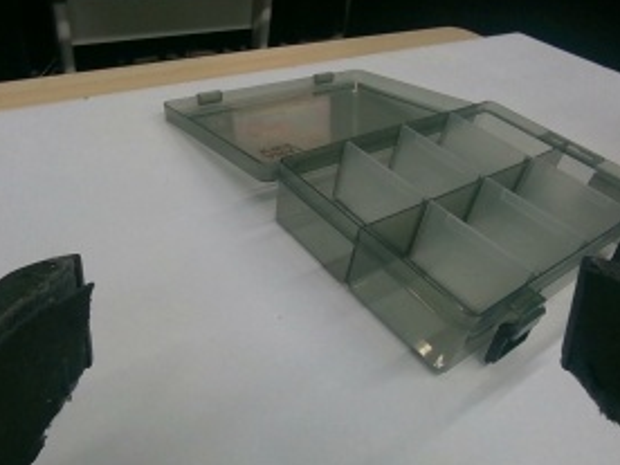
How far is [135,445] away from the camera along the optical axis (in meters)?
0.174

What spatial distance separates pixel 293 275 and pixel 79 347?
0.179m

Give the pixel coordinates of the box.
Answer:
(470, 228)

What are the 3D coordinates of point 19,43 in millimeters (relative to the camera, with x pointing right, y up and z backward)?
(-745, 483, -1208)

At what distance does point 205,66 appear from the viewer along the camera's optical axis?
0.506 meters

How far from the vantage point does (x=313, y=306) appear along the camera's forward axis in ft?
0.789

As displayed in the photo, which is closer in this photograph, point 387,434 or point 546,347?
point 387,434

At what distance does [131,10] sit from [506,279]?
173.3cm

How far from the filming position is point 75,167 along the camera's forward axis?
30.0 cm

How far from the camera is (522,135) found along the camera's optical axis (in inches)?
13.89

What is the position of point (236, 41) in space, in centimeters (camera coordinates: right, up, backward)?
(-31.4, 81.4, -207.4)

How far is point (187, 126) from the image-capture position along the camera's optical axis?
1.111ft

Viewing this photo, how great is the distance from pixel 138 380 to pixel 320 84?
1.058 feet

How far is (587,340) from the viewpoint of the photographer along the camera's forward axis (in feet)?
0.281

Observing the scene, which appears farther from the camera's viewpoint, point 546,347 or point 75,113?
point 75,113

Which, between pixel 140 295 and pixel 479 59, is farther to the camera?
pixel 479 59

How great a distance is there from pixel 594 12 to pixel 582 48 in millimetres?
57

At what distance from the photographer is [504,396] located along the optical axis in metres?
0.218
